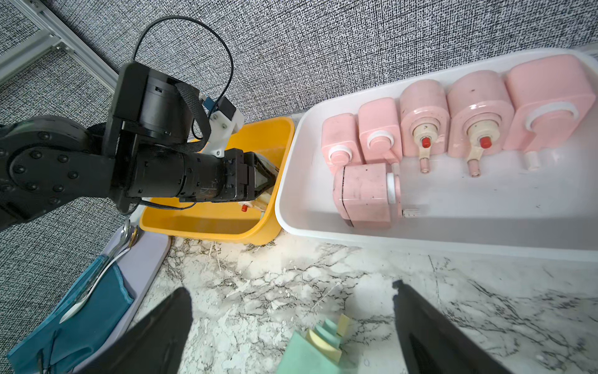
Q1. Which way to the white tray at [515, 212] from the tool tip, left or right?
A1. right

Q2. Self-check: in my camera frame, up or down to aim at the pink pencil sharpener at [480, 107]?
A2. up

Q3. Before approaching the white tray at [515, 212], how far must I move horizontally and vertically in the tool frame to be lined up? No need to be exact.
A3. right: 255mm, down: 48mm

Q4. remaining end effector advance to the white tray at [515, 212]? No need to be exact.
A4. 138mm

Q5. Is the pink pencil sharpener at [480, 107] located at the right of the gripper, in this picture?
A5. yes

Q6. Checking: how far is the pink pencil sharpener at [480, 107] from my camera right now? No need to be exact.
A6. 231mm

